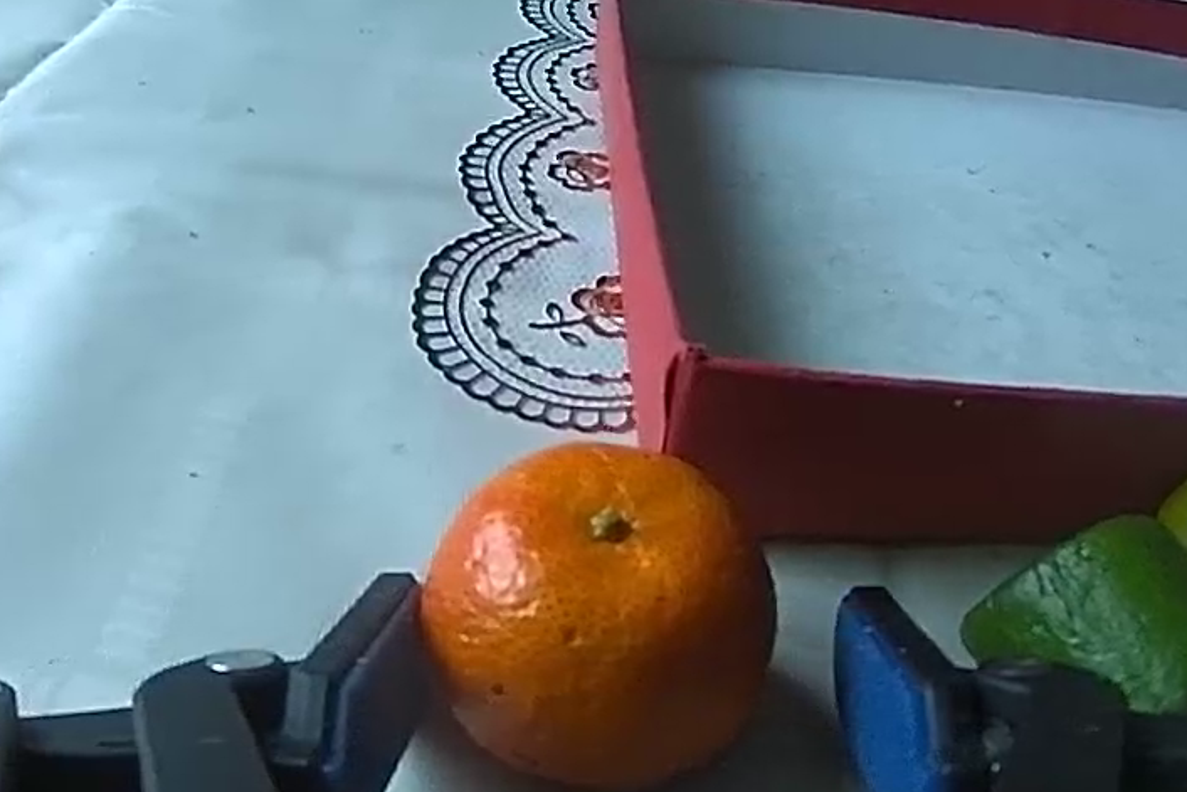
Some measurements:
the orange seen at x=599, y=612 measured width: 4 centimeters
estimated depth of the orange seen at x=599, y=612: 13 centimeters
